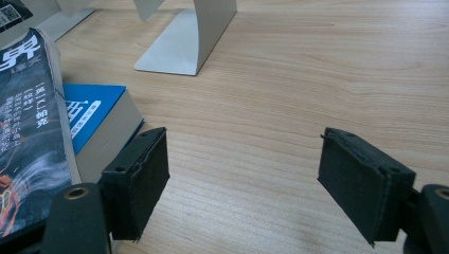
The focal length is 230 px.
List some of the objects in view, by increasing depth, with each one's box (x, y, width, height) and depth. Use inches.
1. dark paperback book: [0, 29, 80, 215], 5.2 in
2. blue book: [64, 84, 79, 98], 6.3 in
3. grey metal bookend: [134, 0, 103, 75], 10.7 in

